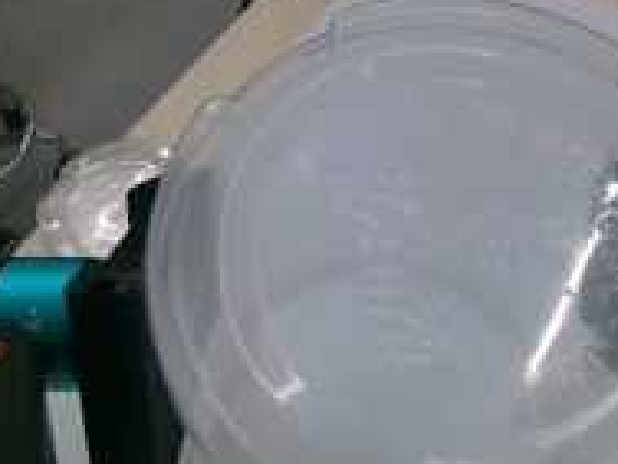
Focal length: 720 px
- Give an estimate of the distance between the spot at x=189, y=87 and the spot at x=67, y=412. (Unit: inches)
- 11.4 inches.
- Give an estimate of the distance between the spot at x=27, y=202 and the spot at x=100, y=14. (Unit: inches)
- 23.5 inches.
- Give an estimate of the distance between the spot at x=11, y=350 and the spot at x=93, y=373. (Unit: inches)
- 0.5 inches.
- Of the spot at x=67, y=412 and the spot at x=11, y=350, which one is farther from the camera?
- The spot at x=67, y=412.
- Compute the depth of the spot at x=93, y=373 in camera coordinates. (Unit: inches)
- 3.3 inches.
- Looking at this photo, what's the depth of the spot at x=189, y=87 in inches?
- 21.6 inches.
